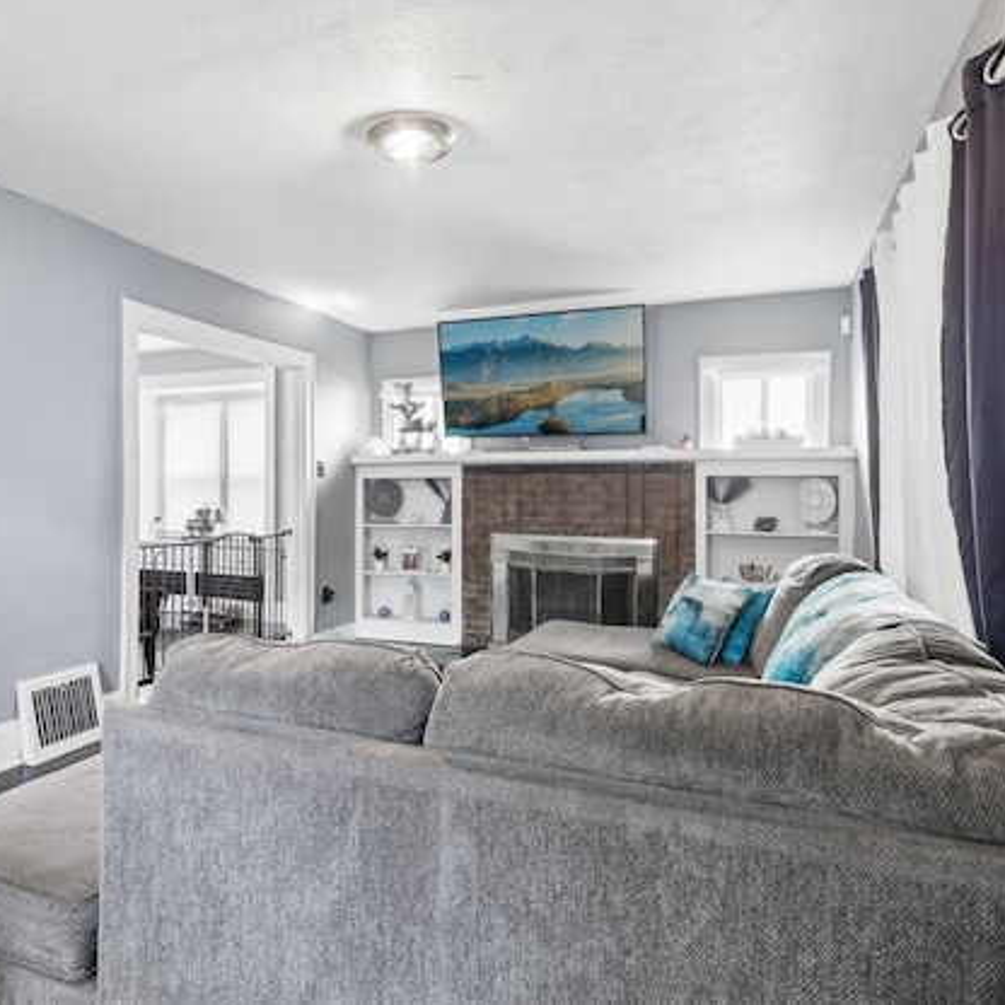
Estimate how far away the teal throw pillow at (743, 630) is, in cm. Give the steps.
Edges: (762, 584), (728, 666)
True span ≈ 37.4 cm
Span in pixels = sqrt((762 - 728)^2 + (666 - 584)^2) = 89 px
Focal length ≈ 770 px
Distance from the camera = focal length * true span / span in pixels = 770 * 37.4 / 89 = 323.6 cm
